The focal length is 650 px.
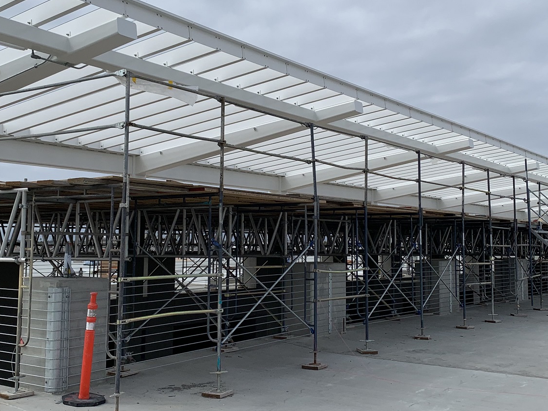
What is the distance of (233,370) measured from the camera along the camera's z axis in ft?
39.1

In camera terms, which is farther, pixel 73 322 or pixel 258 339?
pixel 258 339

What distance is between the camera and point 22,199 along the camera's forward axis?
986cm

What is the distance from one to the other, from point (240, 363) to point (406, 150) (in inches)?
365

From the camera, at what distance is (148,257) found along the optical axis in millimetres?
16214

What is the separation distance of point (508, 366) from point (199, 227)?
23.4ft

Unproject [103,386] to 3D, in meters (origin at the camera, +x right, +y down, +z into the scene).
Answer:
(-2.67, 2.82, 10.29)

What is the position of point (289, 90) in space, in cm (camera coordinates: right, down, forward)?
(35, -257, 1444)

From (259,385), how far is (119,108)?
7357mm

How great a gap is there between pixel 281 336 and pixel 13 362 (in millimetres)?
6755

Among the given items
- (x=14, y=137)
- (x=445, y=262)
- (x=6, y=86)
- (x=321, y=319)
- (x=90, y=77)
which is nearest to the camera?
(x=90, y=77)

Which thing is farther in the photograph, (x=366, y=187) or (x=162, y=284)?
(x=162, y=284)

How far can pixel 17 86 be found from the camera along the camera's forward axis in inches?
472

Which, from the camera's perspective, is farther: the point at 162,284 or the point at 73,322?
the point at 162,284

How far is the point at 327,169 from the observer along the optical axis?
68.8 feet

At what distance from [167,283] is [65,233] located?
7.12 m

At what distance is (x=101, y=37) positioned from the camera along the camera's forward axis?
957 cm

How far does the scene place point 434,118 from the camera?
18311 mm

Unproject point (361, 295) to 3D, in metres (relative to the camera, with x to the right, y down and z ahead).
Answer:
(1.83, 1.89, 13.85)

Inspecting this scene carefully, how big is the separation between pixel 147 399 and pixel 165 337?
439 inches

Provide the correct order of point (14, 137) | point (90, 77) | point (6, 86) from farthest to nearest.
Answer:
point (14, 137), point (6, 86), point (90, 77)

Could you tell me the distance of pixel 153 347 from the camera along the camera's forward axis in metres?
19.1

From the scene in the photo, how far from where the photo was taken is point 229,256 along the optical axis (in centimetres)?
1321
